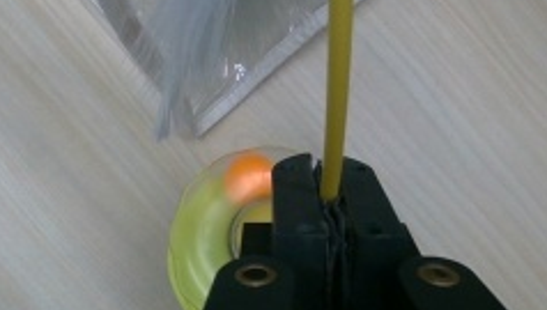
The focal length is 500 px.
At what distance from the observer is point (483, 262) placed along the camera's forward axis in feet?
1.039

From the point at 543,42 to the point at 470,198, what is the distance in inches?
4.72

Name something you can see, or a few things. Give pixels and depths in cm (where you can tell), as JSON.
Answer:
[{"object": "thin yellow wand", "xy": [341, 28]}, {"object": "grey feather", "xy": [203, 17], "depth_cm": 30.5}, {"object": "orange ball", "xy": [249, 171]}]

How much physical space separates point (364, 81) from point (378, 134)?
0.035m

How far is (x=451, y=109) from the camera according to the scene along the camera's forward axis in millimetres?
323

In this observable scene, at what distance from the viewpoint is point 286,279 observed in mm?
72

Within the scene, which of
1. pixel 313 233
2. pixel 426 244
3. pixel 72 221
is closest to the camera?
pixel 313 233

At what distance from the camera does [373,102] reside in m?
0.316

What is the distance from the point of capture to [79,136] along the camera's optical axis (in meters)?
0.290

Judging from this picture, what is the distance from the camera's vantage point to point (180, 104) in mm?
298

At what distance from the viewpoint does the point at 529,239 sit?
32.3 cm

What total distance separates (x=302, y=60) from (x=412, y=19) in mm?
79

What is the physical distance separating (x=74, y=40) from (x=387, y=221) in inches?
10.38

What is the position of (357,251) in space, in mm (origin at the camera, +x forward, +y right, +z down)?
(79, 13, 15)

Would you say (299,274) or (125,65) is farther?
(125,65)

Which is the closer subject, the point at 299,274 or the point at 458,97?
the point at 299,274

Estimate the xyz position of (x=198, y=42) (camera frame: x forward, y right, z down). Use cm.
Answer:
(30.3, -4.5, -6.8)

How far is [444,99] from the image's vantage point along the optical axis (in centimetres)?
32.3
